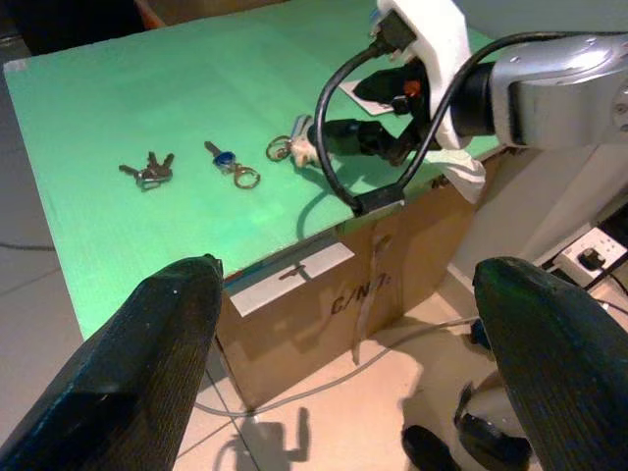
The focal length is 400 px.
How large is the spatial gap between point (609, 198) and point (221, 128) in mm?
926

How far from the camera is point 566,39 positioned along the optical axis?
21.3 cm

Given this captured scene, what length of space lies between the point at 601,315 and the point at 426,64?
0.643ft

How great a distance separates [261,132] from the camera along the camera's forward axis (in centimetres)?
39.3

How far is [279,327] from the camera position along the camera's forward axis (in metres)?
0.571

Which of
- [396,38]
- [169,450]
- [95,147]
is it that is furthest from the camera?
[95,147]

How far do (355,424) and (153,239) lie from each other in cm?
65.0

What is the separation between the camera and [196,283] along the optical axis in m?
0.081

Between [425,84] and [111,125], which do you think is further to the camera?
[111,125]

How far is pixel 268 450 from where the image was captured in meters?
0.764

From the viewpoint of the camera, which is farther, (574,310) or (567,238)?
(567,238)

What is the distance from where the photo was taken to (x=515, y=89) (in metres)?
0.217

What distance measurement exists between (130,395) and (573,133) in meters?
0.246

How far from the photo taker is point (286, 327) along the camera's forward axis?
0.586m

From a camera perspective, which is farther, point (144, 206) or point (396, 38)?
point (144, 206)

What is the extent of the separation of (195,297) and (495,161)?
0.622 metres

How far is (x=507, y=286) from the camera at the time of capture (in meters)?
0.085

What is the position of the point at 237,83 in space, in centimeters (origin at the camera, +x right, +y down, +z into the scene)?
(-9.1, -17.6, 45.1)

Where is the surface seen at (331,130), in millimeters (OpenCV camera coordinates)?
(11, -83, 305)

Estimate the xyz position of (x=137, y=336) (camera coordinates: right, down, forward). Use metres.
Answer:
(-0.029, 0.016, 0.063)

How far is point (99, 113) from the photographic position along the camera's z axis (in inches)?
16.27

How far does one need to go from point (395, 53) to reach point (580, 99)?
0.100m

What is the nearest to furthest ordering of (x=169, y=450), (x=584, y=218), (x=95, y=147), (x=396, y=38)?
(x=169, y=450), (x=396, y=38), (x=95, y=147), (x=584, y=218)
